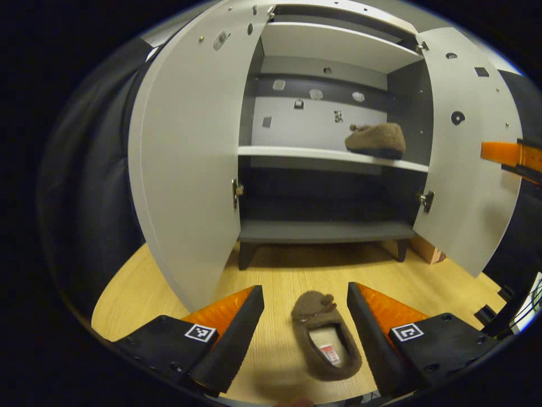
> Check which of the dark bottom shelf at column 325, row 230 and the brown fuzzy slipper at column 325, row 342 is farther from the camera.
The dark bottom shelf is farther.
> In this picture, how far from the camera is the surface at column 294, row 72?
Roughly 0.523 m.
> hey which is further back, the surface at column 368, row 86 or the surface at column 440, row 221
the surface at column 368, row 86
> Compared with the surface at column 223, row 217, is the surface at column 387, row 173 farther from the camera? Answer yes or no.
yes
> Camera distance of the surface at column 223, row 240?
Its depth is about 0.331 m.
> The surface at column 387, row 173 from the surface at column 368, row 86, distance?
Estimated: 0.435 m.
